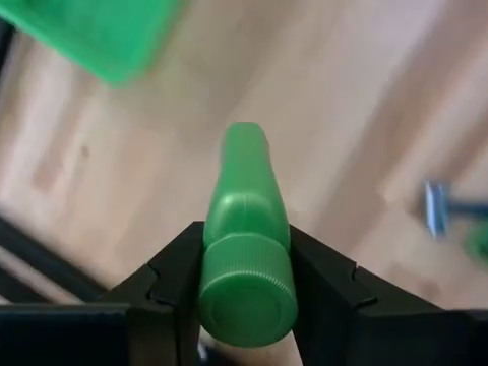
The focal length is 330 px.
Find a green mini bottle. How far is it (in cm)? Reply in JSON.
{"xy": [246, 220], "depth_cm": 8.5}
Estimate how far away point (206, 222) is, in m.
0.091
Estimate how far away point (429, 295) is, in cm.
28.2
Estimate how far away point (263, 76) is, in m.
0.278
